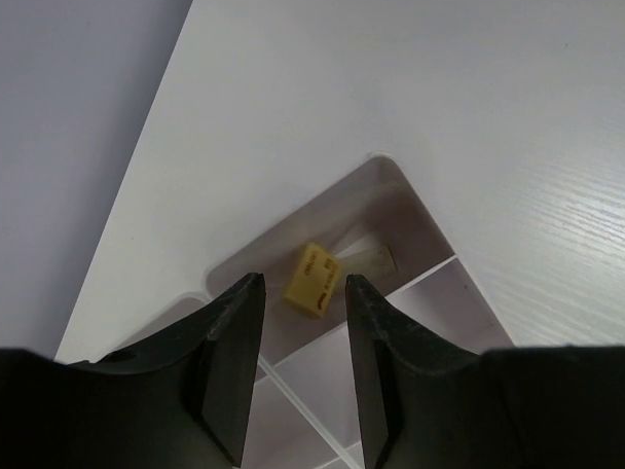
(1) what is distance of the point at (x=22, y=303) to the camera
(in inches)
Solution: 14.1
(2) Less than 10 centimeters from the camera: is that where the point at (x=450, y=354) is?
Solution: Yes
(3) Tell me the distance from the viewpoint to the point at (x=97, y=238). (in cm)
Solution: 37.6
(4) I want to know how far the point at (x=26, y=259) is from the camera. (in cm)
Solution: 34.1
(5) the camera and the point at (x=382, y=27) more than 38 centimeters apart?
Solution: No
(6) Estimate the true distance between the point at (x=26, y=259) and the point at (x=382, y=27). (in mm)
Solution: 344
